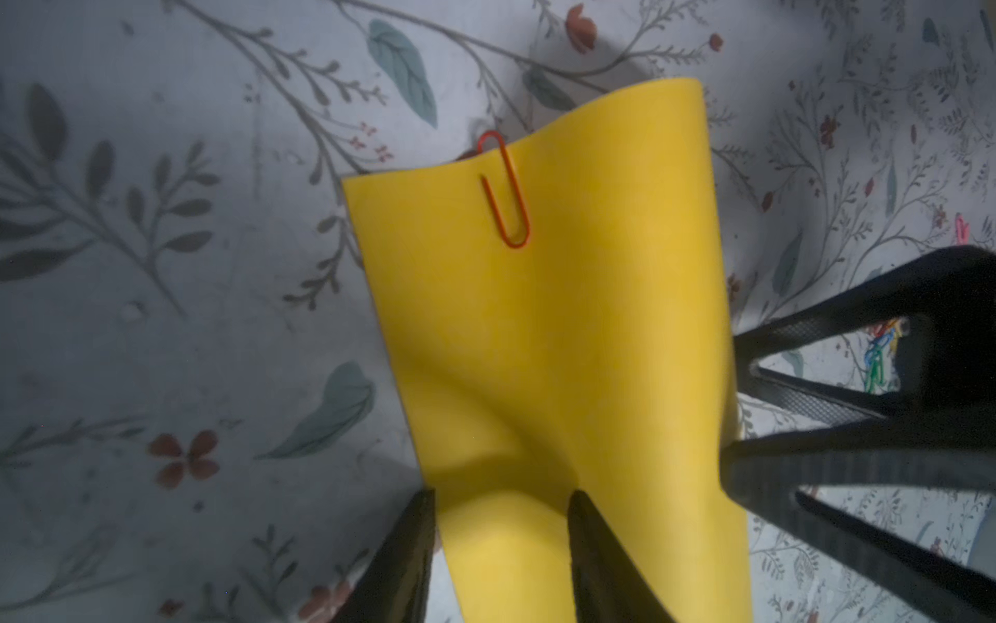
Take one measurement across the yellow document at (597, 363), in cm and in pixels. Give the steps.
Physical size ≈ 9.1 cm
Endpoints: (398, 387), (731, 347)
Size in pixels = √((731 - 398)² + (387 - 347)²) = 335 px
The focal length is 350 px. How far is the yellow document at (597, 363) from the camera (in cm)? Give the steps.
Depth = focal length × physical size / size in pixels = 350 × 9.1 / 335 = 9.5 cm
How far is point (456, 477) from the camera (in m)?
0.098
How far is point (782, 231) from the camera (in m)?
0.151
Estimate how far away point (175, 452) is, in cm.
7.4
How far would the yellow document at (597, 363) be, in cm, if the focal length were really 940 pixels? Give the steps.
Depth = focal length × physical size / size in pixels = 940 × 9.1 / 335 = 25.5 cm
